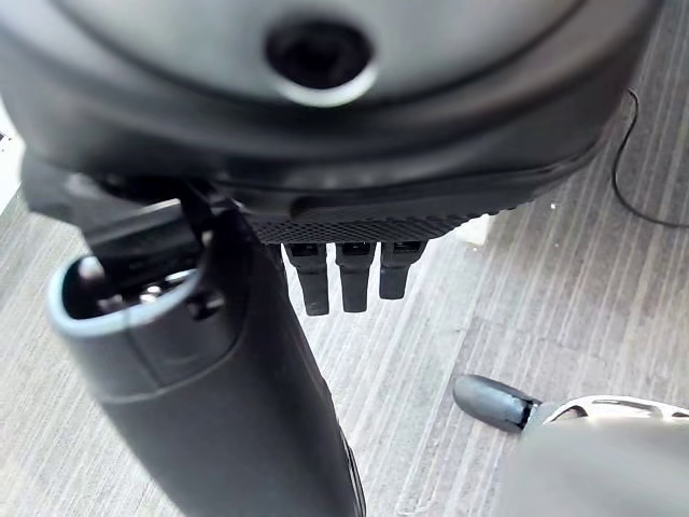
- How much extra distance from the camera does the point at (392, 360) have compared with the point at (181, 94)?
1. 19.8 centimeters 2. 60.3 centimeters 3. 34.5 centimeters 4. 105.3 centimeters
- 2. 60.3 centimeters
